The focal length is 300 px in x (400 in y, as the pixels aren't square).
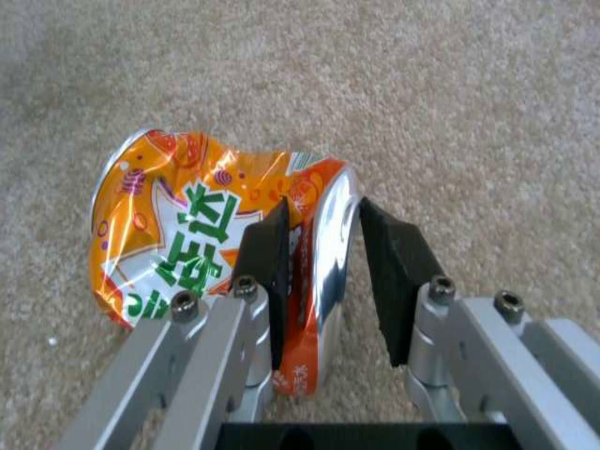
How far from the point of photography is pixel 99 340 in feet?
0.590

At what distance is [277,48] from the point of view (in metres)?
0.269

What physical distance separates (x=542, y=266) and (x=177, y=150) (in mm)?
211

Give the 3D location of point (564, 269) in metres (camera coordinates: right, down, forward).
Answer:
(0.150, 0.021, 0.173)

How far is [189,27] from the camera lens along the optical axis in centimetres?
29.3

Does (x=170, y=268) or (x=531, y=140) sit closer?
(x=170, y=268)

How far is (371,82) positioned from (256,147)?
103 mm

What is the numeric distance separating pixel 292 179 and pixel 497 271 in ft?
0.415

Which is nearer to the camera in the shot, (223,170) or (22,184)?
(223,170)

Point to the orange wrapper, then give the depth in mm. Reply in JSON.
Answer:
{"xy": [205, 232], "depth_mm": 150}

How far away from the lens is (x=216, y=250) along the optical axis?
5.80 inches

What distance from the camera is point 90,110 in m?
0.252

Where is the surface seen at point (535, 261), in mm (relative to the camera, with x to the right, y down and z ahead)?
(137, 18, 177)

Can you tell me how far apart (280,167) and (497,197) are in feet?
0.477

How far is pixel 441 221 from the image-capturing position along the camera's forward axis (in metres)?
0.194

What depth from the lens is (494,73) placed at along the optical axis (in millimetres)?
249

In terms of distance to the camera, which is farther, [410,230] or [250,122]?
[250,122]

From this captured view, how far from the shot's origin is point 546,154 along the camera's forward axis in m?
0.211
